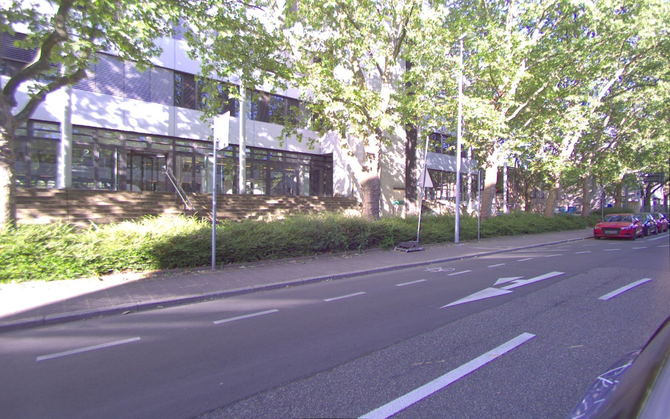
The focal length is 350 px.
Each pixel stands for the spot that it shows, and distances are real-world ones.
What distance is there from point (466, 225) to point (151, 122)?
56.9 feet

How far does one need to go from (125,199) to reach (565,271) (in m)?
15.5

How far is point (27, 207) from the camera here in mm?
11895

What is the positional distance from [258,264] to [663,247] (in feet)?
52.7

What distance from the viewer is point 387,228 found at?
12.3 meters

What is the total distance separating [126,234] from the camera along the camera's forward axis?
7.66 metres

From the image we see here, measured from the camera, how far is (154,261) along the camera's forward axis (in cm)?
769

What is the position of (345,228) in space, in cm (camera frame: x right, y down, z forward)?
(51, 73, 1133)

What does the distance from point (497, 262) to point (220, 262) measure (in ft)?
26.0

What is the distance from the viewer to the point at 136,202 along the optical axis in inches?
561

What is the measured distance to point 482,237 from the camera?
1639 centimetres

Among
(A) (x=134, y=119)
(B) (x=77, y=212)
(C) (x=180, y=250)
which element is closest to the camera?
(C) (x=180, y=250)

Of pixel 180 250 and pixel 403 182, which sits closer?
pixel 180 250

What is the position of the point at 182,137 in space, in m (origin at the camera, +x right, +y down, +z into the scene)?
(-8.71, -3.82, 20.34)

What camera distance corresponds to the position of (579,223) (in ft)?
83.2

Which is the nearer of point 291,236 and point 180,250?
point 180,250

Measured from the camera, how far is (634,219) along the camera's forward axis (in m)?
19.1

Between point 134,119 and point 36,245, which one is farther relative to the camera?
point 134,119

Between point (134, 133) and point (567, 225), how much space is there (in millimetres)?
27412

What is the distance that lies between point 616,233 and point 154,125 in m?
26.0

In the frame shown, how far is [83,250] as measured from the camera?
703cm

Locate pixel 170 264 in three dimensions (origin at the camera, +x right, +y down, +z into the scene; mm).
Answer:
(-3620, 1279, 7849)

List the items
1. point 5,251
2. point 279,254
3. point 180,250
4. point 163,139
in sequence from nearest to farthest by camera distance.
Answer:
point 5,251
point 180,250
point 279,254
point 163,139
